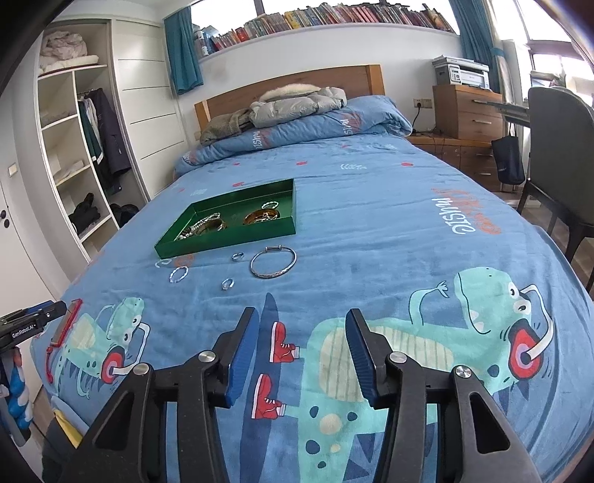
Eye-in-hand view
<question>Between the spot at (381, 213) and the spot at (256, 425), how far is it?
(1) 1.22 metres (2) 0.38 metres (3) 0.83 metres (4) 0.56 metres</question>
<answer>2</answer>
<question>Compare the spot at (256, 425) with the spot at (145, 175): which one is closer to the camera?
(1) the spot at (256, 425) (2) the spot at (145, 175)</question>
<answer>1</answer>
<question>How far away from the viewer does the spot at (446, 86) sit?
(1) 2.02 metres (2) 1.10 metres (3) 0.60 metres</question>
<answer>2</answer>
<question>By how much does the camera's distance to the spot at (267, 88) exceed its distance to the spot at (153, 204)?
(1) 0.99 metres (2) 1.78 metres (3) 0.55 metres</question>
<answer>3</answer>
